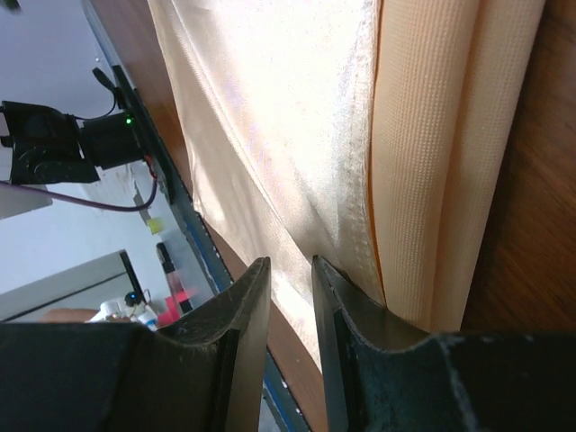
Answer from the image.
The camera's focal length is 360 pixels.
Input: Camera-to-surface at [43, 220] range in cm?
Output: ~231.8 centimeters
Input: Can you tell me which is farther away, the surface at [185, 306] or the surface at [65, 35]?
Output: the surface at [185, 306]
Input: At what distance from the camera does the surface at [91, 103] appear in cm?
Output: ~71.9 centimeters
